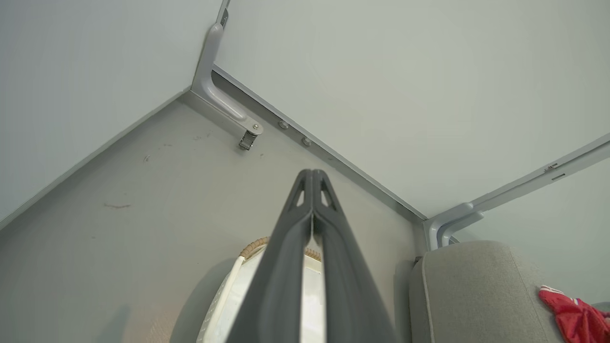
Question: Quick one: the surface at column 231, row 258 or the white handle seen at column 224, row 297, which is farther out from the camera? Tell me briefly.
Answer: The surface at column 231, row 258, by depth.

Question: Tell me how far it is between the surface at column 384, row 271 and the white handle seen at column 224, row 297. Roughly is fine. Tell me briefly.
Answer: About 57 cm apart.

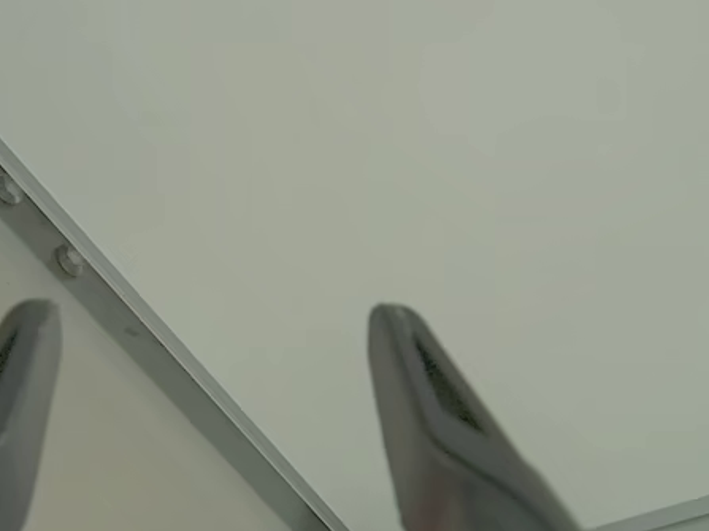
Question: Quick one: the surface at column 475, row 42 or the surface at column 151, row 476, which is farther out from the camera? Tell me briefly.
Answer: The surface at column 151, row 476, by depth.

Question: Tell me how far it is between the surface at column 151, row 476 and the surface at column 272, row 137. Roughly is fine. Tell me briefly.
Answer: About 38 cm apart.

